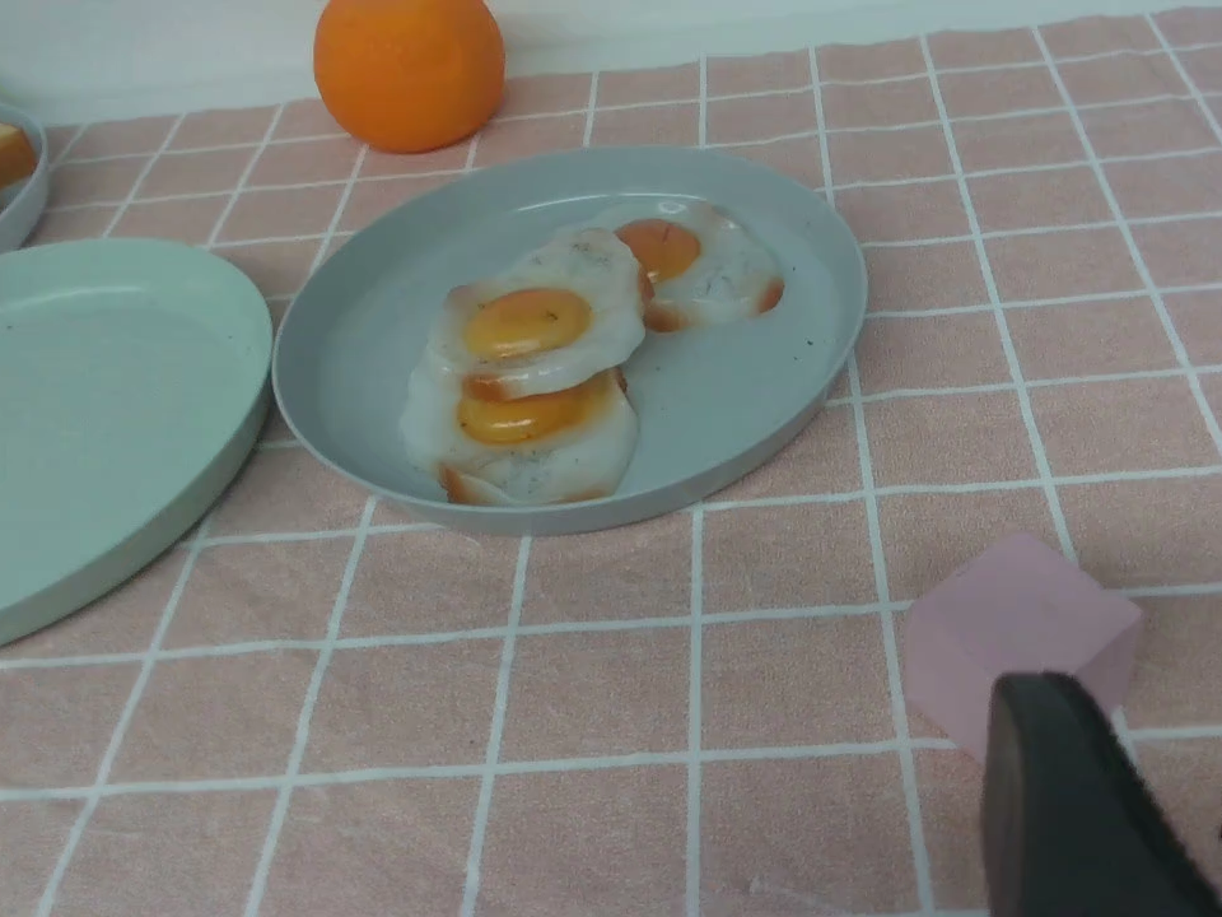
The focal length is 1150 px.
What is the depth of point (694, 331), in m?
0.371
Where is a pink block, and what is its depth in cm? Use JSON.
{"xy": [1016, 625], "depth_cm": 23.4}
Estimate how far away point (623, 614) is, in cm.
29.5
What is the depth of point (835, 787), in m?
0.254
